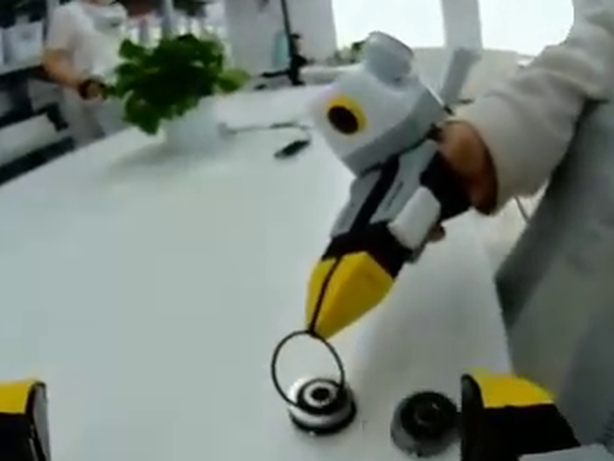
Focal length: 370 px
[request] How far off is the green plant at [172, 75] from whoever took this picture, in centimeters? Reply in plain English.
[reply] The green plant at [172, 75] lies at roughly 74.6 cm from the camera.
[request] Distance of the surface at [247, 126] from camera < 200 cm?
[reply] Yes
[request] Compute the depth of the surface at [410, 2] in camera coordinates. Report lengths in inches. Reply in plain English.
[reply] Looking through the camera, the surface at [410, 2] is about 154.3 in away.
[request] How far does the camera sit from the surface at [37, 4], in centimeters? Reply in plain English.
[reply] Seen from the camera, the surface at [37, 4] lies at a depth of 173.4 cm.
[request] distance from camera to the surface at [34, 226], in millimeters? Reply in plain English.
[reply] Looking through the camera, the surface at [34, 226] is about 538 mm away.
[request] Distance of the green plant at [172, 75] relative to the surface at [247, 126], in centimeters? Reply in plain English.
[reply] The distance from the surface at [247, 126] to the green plant at [172, 75] is 32.5 cm.
